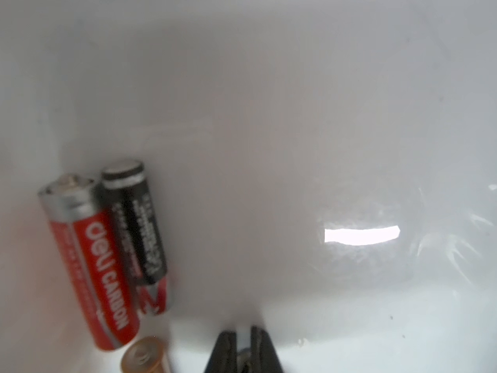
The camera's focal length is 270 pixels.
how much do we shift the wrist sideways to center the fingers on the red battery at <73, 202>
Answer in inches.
left by 1.7 in

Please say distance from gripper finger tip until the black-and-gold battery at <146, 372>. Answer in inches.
1.3 in

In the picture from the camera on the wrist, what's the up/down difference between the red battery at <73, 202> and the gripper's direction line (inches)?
up by 2.3 in

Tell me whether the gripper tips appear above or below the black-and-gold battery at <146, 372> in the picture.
above

